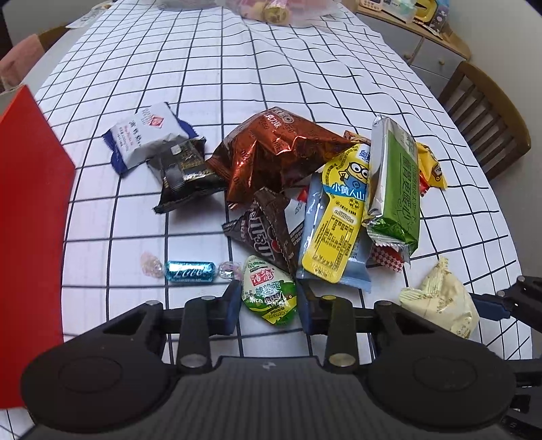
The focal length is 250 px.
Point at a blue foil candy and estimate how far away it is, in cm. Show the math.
Location: (178, 271)
Opposite edges: (189, 282), (190, 261)
Size in pixels = √((190 - 189)² + (282 - 261)²) = 21 px
Physical size ≈ 1.4 cm
Depth = focal length · physical size / size in pixels = 250 · 1.4 / 21 = 16.7 cm
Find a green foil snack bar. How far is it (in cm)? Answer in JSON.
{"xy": [392, 210], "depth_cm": 14.2}
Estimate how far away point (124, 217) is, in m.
0.178
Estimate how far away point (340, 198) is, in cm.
16.4
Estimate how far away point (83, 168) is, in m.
0.190
